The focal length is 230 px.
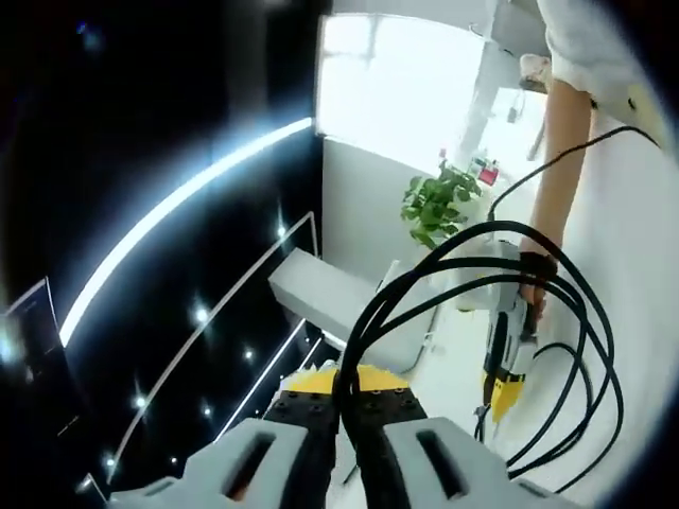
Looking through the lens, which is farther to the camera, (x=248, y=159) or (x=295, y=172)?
(x=295, y=172)

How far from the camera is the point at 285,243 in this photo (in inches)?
148.17

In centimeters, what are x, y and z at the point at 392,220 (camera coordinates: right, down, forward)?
(68.6, -59.6, 336.3)

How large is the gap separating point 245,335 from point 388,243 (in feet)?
10.114

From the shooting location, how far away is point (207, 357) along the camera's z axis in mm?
2879

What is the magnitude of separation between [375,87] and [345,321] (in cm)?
302.0

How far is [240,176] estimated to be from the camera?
2.340 metres

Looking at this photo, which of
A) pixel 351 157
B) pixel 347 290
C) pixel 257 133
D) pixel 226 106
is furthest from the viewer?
pixel 347 290

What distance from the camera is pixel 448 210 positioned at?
34.23 inches

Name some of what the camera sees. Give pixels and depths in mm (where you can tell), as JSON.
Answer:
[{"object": "black data cable", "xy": [581, 309]}, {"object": "potted plant", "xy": [440, 200], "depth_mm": 875}]

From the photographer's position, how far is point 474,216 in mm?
842

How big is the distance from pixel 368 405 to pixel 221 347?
4.002 meters

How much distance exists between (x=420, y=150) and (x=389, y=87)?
0.843 meters

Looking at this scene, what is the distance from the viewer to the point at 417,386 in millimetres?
541

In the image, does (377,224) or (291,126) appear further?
(377,224)

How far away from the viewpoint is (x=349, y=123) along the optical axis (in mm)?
2554

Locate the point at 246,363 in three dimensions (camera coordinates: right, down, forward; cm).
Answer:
(-208.2, 215.7, 392.4)

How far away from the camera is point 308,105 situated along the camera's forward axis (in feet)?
8.528
